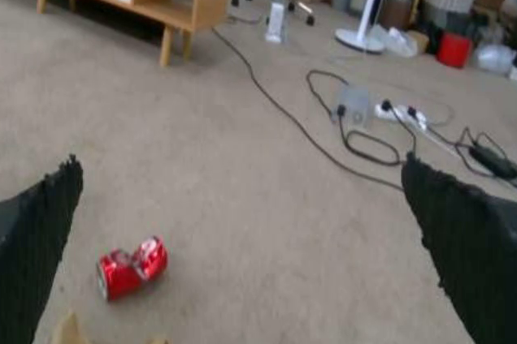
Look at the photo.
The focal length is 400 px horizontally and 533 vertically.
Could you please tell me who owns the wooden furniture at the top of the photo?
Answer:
Can't tell from the photo.
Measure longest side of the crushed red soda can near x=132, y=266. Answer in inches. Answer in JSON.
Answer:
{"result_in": 5}
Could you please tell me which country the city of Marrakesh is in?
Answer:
Morocco
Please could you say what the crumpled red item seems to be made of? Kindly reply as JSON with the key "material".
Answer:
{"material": "metal"}
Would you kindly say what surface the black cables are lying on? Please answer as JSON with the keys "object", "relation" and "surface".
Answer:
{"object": "black cables", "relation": "on", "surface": "carpeted floor"}
